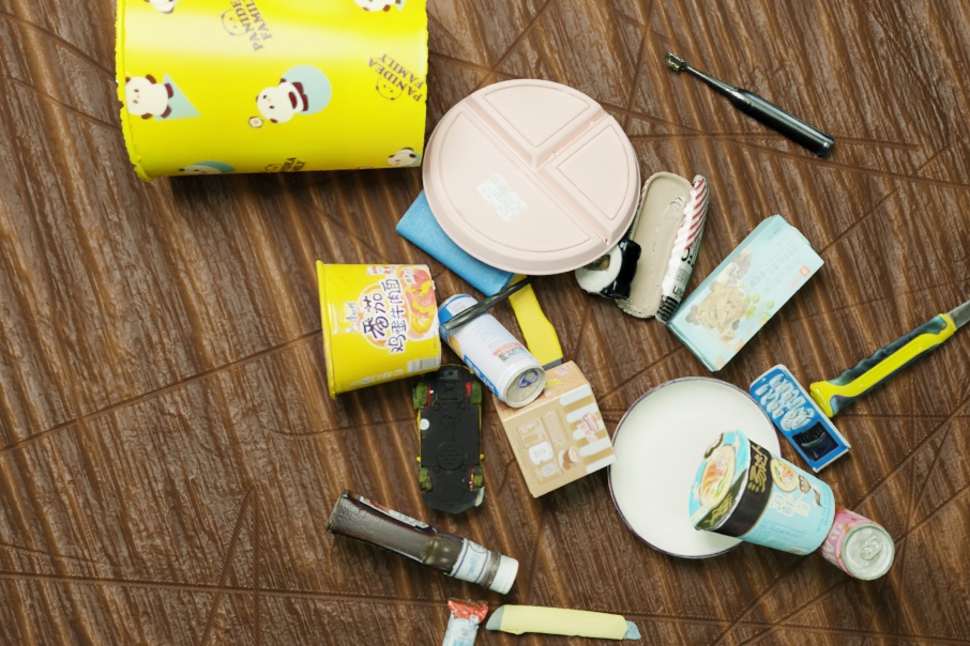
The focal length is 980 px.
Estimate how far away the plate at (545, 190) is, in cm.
102.2
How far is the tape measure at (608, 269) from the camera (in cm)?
104.4
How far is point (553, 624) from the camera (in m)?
1.033
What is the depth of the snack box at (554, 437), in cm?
101.1
